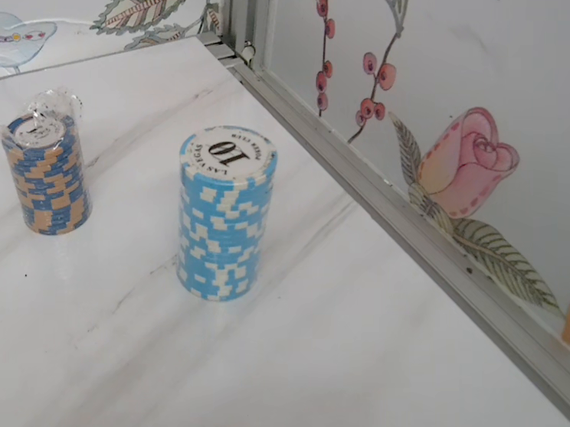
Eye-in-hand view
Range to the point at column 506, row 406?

9.1in

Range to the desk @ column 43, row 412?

7.4in

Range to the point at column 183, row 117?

14.1in

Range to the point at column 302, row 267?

10.6in

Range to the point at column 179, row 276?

9.8in

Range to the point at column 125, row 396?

7.9in

